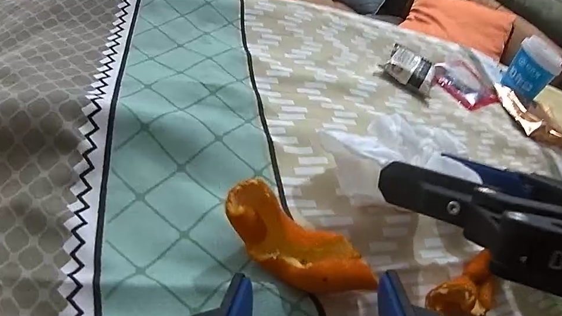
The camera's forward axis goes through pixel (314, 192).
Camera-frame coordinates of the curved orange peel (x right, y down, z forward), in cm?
[-0.9, 1.8, 13.5]
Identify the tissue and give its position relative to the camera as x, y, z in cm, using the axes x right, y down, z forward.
[3.9, -2.3, 18.6]
